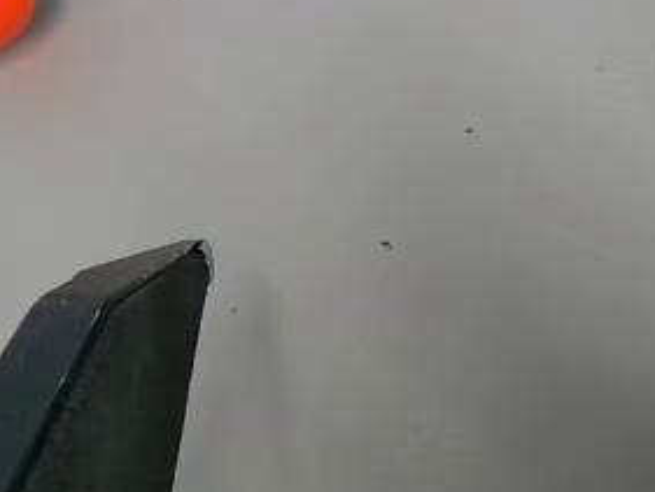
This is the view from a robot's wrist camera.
**What's the as-the-crow-flies distance from the surface at (600, 185) to the surface at (362, 469) (cm)?**
approximately 4.9 cm

**What's the distance to the surface at (362, 469) from the camera position (cm)?**
approximately 11.0 cm

**Tell me the distance from the viewpoint to the surface at (453, 285). (in cm)**
approximately 12.0 cm

**Range to the surface at (409, 446) (cm)?**
approximately 11.0 cm

